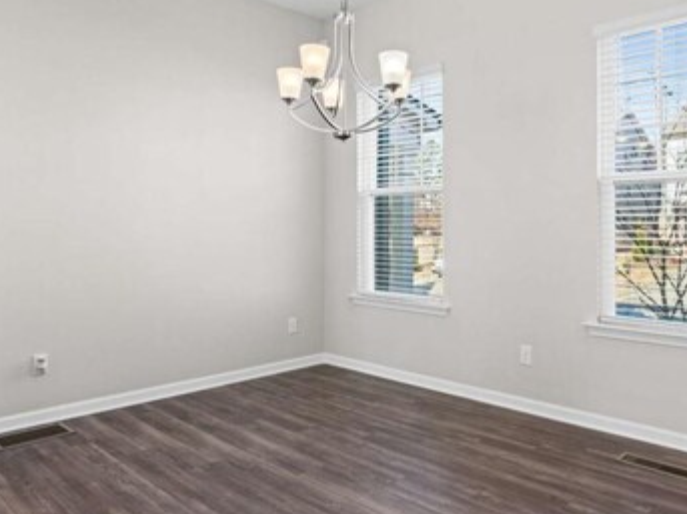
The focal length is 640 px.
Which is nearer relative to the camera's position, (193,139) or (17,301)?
(17,301)

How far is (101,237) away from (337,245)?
6.39 ft

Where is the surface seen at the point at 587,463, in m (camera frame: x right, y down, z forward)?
(1.25, 1.05, 3.22)

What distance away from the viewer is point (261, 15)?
504 cm

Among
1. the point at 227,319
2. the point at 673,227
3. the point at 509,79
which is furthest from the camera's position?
the point at 227,319

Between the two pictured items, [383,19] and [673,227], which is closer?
[673,227]

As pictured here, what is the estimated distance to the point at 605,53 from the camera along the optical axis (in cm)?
367

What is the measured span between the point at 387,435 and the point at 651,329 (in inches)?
63.1

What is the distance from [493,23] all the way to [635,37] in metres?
0.98

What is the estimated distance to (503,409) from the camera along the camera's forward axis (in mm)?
4172

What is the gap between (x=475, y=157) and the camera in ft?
14.3

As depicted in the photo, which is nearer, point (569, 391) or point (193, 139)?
point (569, 391)

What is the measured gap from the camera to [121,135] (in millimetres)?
4264

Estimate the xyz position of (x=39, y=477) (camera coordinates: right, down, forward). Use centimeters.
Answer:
(-145, 105, 315)

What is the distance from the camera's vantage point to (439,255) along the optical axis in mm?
4683

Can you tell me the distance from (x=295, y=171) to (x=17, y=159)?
2.12 m

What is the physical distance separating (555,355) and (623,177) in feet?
3.80

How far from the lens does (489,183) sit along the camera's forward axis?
427 centimetres

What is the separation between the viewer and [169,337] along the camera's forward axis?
4.56 meters

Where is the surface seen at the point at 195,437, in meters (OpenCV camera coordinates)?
(-0.84, 1.02, 3.71)

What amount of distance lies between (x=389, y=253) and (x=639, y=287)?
2.01 m

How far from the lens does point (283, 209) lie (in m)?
5.25

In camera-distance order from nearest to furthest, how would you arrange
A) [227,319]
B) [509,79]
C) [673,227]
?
1. [673,227]
2. [509,79]
3. [227,319]
